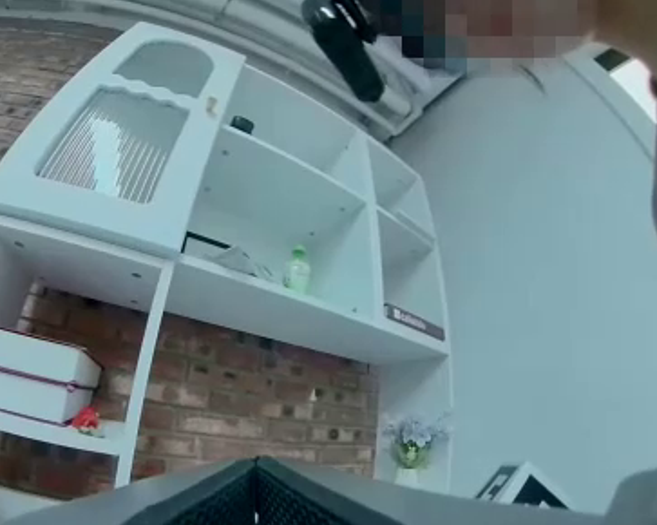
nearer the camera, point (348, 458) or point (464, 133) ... Point (348, 458).
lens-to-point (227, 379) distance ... 59 centimeters.
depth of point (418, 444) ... 56 centimeters.
